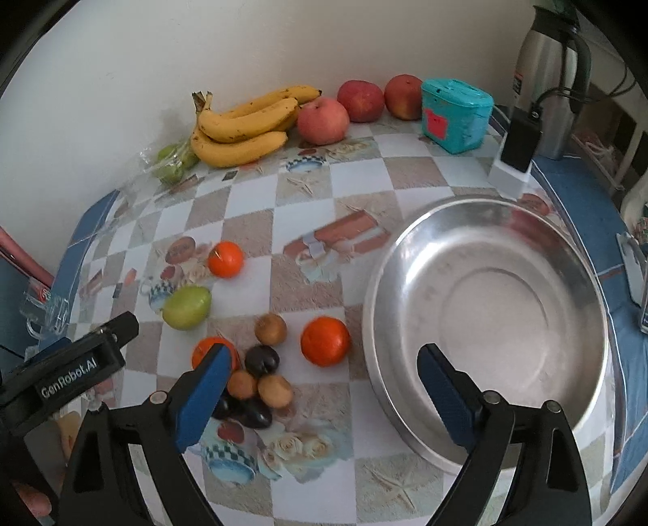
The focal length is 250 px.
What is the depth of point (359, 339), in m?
0.19
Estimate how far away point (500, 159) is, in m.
0.21
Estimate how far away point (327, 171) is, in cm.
28.3
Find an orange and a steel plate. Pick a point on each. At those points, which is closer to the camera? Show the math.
Orange: at (325, 336), depth ~ 16.5 cm
Steel plate: at (480, 278), depth ~ 19.0 cm
Comparison: 16.5 < 19.0
Answer: orange
